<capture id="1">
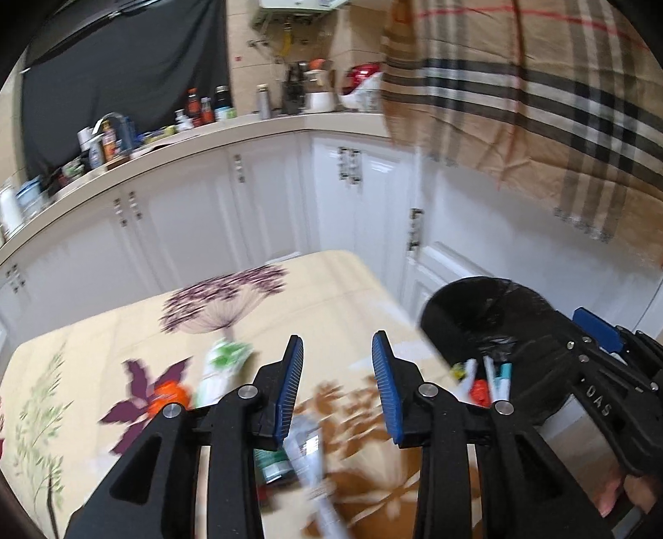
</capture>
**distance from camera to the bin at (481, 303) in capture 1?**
412 mm.

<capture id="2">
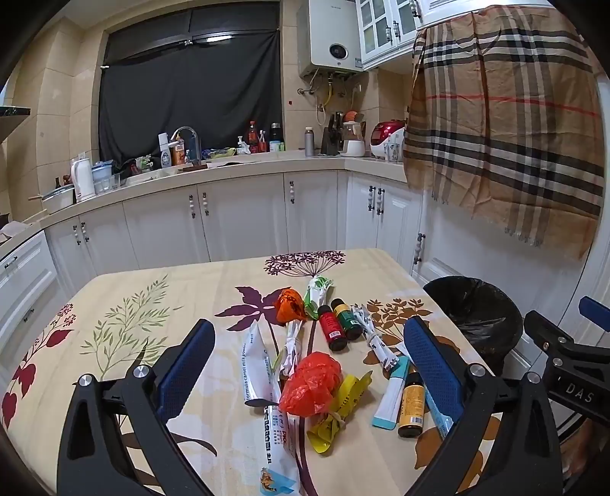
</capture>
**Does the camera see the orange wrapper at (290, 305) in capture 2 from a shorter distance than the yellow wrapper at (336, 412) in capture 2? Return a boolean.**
False

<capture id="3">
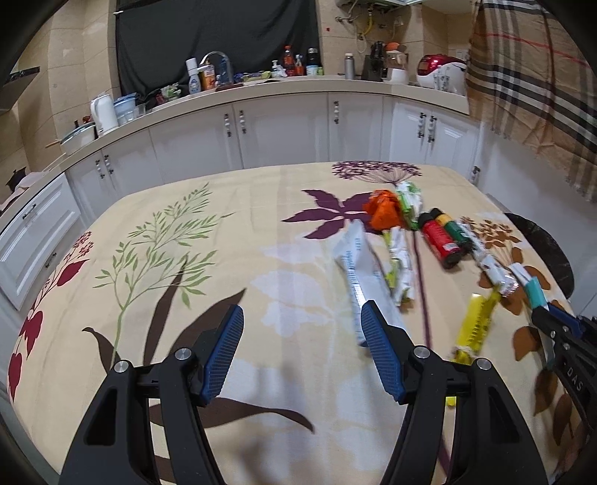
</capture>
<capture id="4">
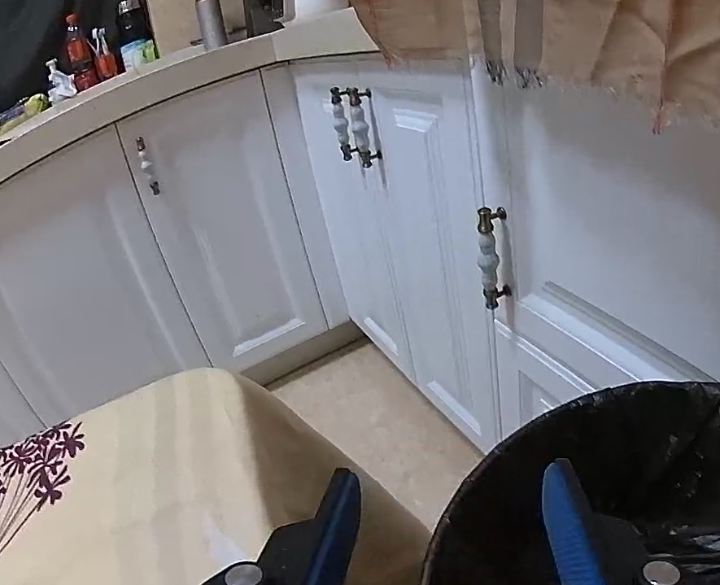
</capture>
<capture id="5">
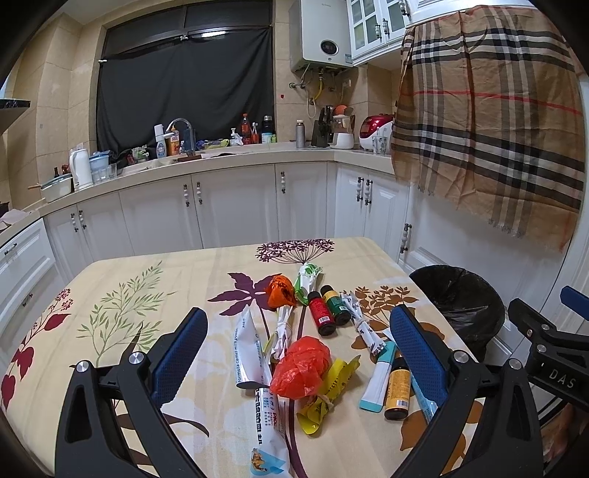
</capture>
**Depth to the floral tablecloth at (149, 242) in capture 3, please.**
I'd say 256 mm.

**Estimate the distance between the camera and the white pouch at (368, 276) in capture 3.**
Roughly 164 mm from the viewpoint.

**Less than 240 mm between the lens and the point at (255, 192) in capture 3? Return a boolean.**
False

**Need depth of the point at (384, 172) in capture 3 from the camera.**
The camera is 357 mm from the point at (384, 172) in capture 3.

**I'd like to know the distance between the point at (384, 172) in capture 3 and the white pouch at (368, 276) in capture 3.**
It comes to 261 mm.

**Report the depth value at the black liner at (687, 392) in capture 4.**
About 253 mm.

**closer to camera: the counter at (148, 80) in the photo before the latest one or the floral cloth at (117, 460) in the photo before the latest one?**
The floral cloth is nearer the lens.

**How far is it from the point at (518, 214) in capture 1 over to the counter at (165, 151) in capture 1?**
Somewhere around 1035 mm.

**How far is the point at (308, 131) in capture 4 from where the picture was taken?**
I'd estimate 958 mm.

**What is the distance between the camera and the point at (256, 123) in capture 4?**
About 942 mm.

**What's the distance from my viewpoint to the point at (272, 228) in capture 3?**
It's about 257 mm away.

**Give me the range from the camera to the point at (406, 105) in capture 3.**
Maybe 830 mm.

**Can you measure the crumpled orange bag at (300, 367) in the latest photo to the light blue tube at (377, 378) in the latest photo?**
Close to 100 mm.

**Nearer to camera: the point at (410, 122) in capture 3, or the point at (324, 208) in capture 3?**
Should be the point at (324, 208) in capture 3.

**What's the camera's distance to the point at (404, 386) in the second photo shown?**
Somewhere near 203 mm.

